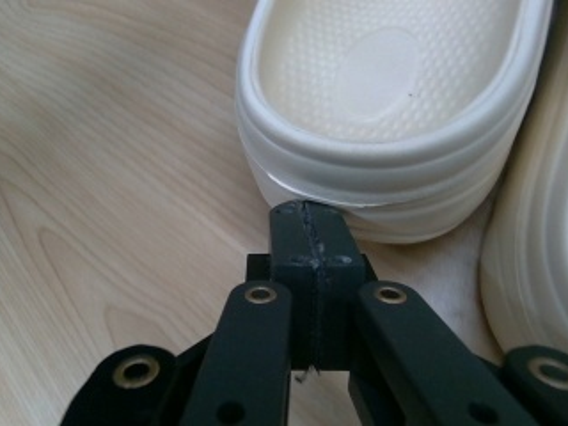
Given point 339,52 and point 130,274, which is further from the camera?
point 130,274

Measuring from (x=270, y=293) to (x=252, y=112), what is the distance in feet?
0.16

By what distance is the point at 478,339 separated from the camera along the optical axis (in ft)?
0.40

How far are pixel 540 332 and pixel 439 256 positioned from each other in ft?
0.16

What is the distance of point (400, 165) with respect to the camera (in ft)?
0.29

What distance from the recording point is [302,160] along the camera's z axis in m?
0.09

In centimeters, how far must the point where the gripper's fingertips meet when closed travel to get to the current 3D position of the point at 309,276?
3.5

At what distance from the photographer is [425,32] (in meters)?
0.11

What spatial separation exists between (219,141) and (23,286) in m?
0.11

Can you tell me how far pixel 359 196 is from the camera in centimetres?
9.6

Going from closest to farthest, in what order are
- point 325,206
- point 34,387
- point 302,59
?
point 325,206 < point 302,59 < point 34,387

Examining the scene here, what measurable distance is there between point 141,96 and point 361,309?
7.05 inches

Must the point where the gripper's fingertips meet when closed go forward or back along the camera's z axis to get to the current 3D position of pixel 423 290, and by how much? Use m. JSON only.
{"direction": "forward", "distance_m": 0.019}

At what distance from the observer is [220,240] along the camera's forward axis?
0.16 m

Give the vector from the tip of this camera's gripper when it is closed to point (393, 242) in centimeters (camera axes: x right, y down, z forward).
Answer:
(3.0, 0.3, 1.3)

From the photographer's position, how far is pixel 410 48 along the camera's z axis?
0.358 ft

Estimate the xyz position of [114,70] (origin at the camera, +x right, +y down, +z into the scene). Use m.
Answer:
(-0.098, -0.083, 0.218)

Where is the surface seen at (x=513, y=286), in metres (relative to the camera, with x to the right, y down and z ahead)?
(0.067, 0.021, 0.114)

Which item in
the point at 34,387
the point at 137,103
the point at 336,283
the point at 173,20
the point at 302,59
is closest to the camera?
the point at 336,283

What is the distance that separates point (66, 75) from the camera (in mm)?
226

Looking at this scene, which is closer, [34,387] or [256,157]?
[256,157]

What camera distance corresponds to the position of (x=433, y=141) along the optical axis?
8.6cm

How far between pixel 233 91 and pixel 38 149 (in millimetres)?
111

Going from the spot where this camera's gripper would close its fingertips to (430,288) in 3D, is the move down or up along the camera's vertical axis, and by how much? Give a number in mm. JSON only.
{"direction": "down", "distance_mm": 19}

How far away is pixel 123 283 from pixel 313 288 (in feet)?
0.35

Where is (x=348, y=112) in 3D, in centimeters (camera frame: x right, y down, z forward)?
(1.8, -2.8, 10.8)
